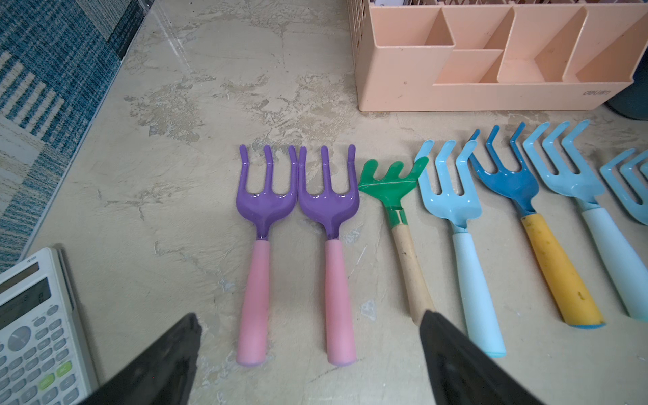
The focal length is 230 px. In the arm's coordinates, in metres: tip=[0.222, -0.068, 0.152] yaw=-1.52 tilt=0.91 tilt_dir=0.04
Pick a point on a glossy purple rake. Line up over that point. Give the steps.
Glossy purple rake: pixel (329, 208)
Spot straight below the gripper: (312, 317)
Offset right in the picture ≈ 0.018 m
Offset up in the picture ≈ 0.104 m
Picture right, in the arm's axes = (cos(yaw), sin(yaw)) = (cos(-1.52), sin(-1.52)) = (0.051, -0.999)
Picture up, in the arm's axes = (-sin(yaw), cos(yaw)) = (0.999, 0.051)
Move = offset right × picture right + offset up × picture up = 0.018 × (0.051, -0.999) + 0.104 × (0.999, 0.051) = (0.105, -0.013) m
Target = tip + move = (0.222, -0.068) + (0.105, -0.013) = (0.327, -0.081) m
Distance to move = √(0.105² + (-0.013)²) = 0.106 m
Lined up before moving (within 0.02 m)? 0.106 ≥ 0.02, so no
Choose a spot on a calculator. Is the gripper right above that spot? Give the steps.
Calculator: pixel (46, 363)
Spot straight below the gripper: (312, 317)
Offset right in the picture ≈ -0.233 m
Offset up in the picture ≈ -0.035 m
Picture right, in the arm's axes = (cos(yaw), sin(yaw)) = (cos(-1.52), sin(-1.52)) = (0.051, -0.999)
Picture up, in the arm's axes = (-sin(yaw), cos(yaw)) = (0.999, 0.051)
Move = offset right × picture right + offset up × picture up = -0.233 × (0.051, -0.999) + (-0.035) × (0.999, 0.051) = (-0.047, 0.231) m
Target = tip + move = (0.222, -0.068) + (-0.047, 0.231) = (0.175, 0.163) m
Distance to move = √((-0.047)² + 0.231²) = 0.236 m
Lined up (within 0.02 m)? 0.236 ≥ 0.02, so no
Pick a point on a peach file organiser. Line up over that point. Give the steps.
Peach file organiser: pixel (493, 55)
Spot straight below the gripper: (312, 317)
Offset right in the picture ≈ 0.216 m
Offset up in the picture ≈ 0.263 m
Picture right, in the arm's axes = (cos(yaw), sin(yaw)) = (cos(-1.52), sin(-1.52)) = (0.051, -0.999)
Picture up, in the arm's axes = (-sin(yaw), cos(yaw)) = (0.999, 0.051)
Move = offset right × picture right + offset up × picture up = 0.216 × (0.051, -0.999) + 0.263 × (0.999, 0.051) = (0.274, -0.202) m
Target = tip + move = (0.222, -0.068) + (0.274, -0.202) = (0.496, -0.270) m
Distance to move = √(0.274² + (-0.202)²) = 0.340 m
Lined up before moving (within 0.02 m)? 0.340 ≥ 0.02, so no
